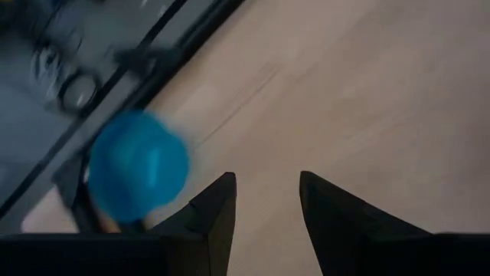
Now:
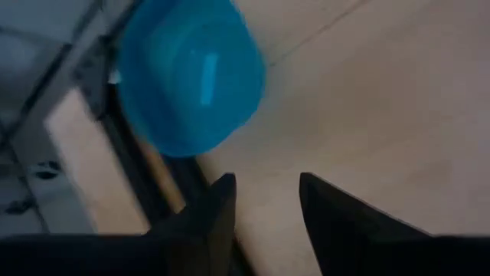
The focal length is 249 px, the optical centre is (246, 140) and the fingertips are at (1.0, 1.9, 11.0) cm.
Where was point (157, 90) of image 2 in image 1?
[118, 179]
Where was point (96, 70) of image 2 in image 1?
[72, 173]
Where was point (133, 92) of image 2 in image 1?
[100, 183]
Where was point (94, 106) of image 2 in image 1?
[68, 200]
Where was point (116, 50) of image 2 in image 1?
[89, 156]
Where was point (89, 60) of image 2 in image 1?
[67, 166]
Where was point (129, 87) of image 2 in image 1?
[96, 179]
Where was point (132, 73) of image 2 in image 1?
[99, 169]
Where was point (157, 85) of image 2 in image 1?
[118, 176]
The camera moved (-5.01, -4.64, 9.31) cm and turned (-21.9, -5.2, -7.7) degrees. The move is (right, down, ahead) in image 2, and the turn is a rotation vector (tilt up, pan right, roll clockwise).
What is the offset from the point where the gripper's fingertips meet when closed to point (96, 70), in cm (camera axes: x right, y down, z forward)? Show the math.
Match in image 1: (72, 173)
Lens distortion: small
With the camera's turn undone = (72, 173) rotated by (21.9, 5.2, 7.7) degrees = (101, 55)
Parallax in y = 55 - 70 = -15 px
Pixels from centre = 55 - 140 = -85 px
Depth = (focal length * move down - pixels from centre * move ahead) / parallax = (249 * (-4.64) - (-85) * 9.31) / (-15) = (-1155.36 - (-791.35)) / (-15) = -364.01 / (-15) = 24.3 cm
Right of the camera ≈ -14.9 cm
Down from the camera ≈ -6.8 cm
From the fingertips = (right, down, depth) - fingertips = (-14.9, -6.8, 24.3) - (1.0, 1.9, 11.0) = (-15.9, -8.7, 13.3) cm
If I closed now, would that point be between the fingertips? no
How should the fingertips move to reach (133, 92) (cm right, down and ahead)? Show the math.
Match in image 1: (100, 183)
Lens distortion: small
With the camera's turn undone = (100, 183) rotated by (21.9, 5.2, 7.7) degrees = (128, 69)
Parallax in y = 69 - 92 = -23 px
Pixels from centre = 69 - 140 = -71 px
Depth = (focal length * move down - pixels from centre * move ahead) / parallax = (249 * (-4.64) - (-71) * 9.31) / (-23) = (-1155.36 - (-661.01)) / (-23) = -494.35 / (-23) = 21.5 cm
Right of the camera ≈ -9.9 cm
Down from the camera ≈ -4.2 cm
From the fingertips = (right, down, depth) - fingertips = (-9.9, -4.2, 21.5) - (1.0, 1.9, 11.0) = (-10.9, -6.1, 10.5) cm
If I closed now, would that point be between the fingertips? no
